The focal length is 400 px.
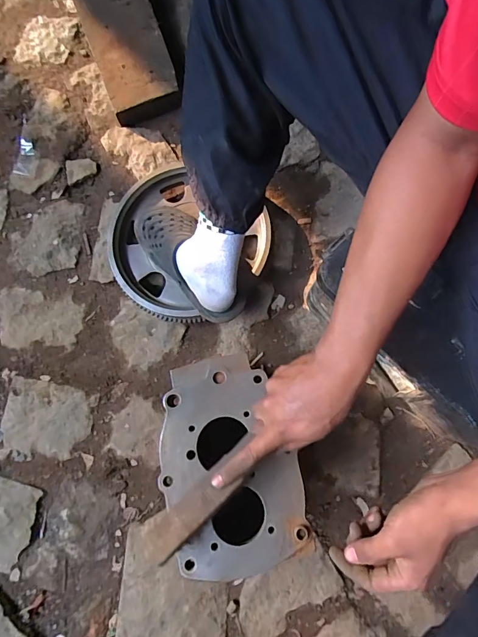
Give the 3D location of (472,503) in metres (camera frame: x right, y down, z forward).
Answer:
(0.218, 0.169, 0.373)

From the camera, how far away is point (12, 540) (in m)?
0.76

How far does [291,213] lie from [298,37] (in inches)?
16.17

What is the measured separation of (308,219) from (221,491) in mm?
547

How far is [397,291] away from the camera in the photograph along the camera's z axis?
35.9 cm

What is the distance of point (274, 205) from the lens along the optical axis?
808 millimetres

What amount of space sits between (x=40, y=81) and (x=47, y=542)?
95.1 cm

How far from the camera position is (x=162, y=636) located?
0.70 meters

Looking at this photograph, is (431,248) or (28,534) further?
(28,534)

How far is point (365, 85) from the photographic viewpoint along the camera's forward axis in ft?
1.38

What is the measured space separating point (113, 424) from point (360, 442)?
45.6cm

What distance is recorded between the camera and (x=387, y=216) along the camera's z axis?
1.110ft

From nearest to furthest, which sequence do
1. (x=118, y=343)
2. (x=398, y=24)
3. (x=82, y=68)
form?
(x=398, y=24) → (x=118, y=343) → (x=82, y=68)

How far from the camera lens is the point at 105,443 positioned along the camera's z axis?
2.555 ft

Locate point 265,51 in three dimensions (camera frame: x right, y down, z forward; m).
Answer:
(0.030, -0.306, 0.419)

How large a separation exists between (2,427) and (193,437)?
48.3cm

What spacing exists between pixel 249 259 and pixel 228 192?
24.7 cm

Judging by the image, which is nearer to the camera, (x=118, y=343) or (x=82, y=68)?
(x=118, y=343)

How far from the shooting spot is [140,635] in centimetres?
70.8

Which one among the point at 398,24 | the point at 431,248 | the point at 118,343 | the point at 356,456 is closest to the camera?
the point at 431,248

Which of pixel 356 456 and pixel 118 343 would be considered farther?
pixel 118 343

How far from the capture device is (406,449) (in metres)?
0.71

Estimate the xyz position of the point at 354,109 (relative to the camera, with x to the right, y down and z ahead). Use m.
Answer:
(0.137, -0.250, 0.437)
